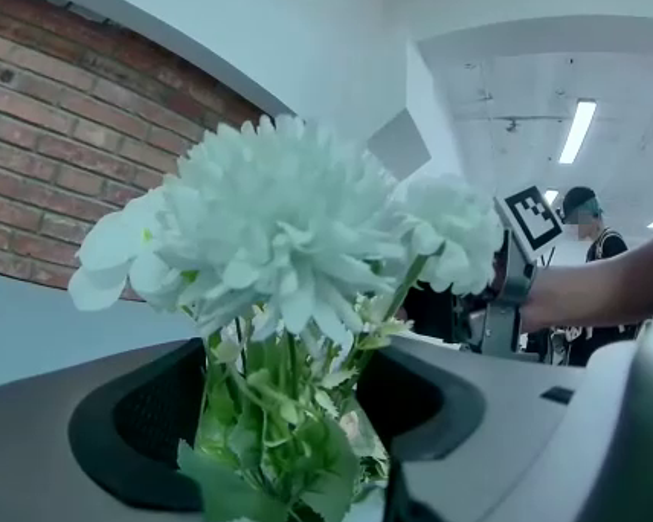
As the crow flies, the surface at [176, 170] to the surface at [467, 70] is one hundred eleven inches.
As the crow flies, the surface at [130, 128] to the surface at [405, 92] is thirty-seven inches.
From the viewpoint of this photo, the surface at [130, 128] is fifteen inches away.
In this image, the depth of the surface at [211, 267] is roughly two inches.
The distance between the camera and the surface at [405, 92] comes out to thirty inches.
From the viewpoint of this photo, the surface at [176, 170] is twenty inches away.
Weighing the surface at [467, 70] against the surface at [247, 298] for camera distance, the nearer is the surface at [247, 298].
